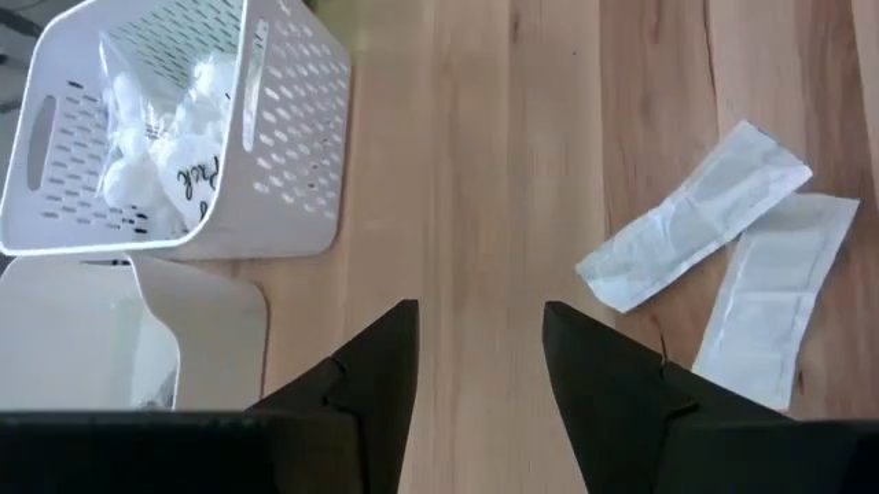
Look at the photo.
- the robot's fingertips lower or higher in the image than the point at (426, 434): higher
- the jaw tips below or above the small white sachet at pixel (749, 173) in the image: below
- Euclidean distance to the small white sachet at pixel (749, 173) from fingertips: 112 mm
